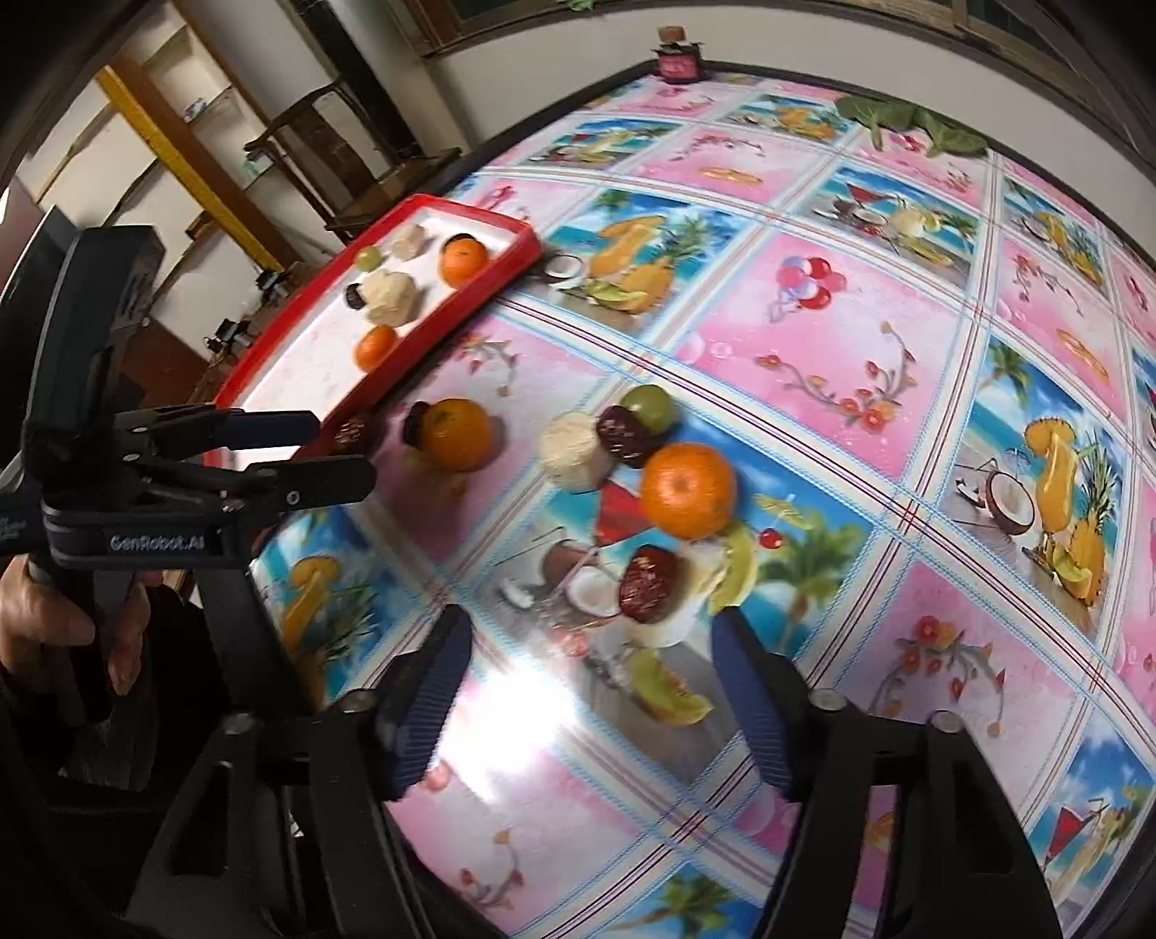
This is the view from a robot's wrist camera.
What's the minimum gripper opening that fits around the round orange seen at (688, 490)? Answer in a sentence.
It measures about 35 mm.
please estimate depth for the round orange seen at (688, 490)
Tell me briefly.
Maybe 153 mm.
